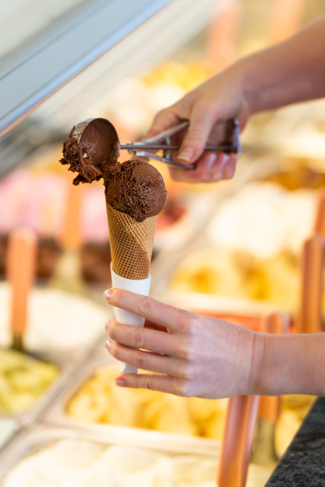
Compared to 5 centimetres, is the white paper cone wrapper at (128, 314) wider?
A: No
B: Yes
A
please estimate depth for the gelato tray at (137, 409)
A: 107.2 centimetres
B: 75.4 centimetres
A
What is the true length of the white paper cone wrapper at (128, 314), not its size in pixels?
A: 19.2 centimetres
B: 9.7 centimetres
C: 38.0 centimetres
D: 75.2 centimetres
B
